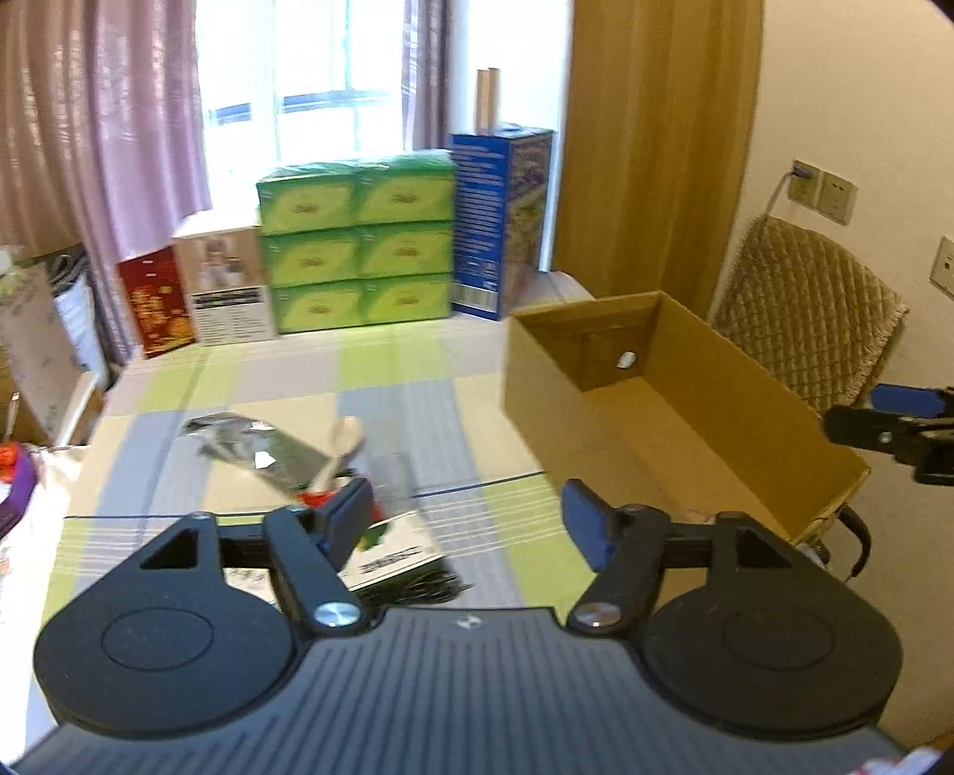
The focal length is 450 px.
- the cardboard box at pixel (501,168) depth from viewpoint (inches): 21.6
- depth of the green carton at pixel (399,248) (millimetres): 598
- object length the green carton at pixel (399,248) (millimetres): 131
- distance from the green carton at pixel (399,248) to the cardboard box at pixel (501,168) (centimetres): 18.0
